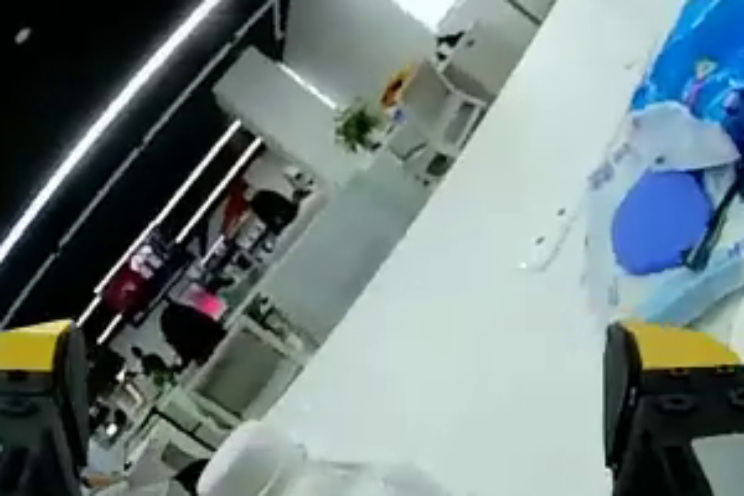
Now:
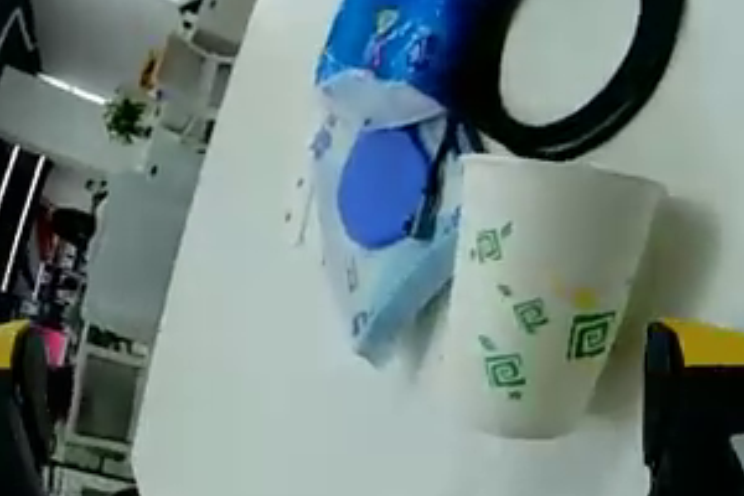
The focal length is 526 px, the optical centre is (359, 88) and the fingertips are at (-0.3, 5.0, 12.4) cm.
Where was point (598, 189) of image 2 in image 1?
out of view
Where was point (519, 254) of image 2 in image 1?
out of view
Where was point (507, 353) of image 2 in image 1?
out of view
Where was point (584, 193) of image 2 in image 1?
out of view
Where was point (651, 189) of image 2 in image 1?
out of view
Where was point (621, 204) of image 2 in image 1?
out of view
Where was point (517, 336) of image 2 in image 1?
out of view
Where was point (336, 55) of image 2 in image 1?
[658, 87]
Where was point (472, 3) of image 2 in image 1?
out of view
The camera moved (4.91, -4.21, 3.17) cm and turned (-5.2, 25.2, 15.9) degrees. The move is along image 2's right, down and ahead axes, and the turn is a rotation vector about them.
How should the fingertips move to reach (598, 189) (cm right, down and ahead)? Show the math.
In image 1: out of view, so can't triangulate
Estimated depth: about 13.0 cm
Right of the camera: about 6.5 cm
Down from the camera: about 2.7 cm
Offset = (right, down, depth) - fingertips = (6.5, 2.7, 13.0) - (-0.3, 5.0, 12.4) = (6.8, -2.3, 0.6) cm
Between the fingers? no
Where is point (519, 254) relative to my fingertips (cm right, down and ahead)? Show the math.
In image 1: out of view, so can't triangulate
Estimated depth: about 13.6 cm
Right of the camera: about 4.4 cm
Down from the camera: about 4.6 cm
Offset = (right, down, depth) - fingertips = (4.4, 4.6, 13.6) - (-0.3, 5.0, 12.4) = (4.7, -0.4, 1.2) cm
Between the fingers? maybe
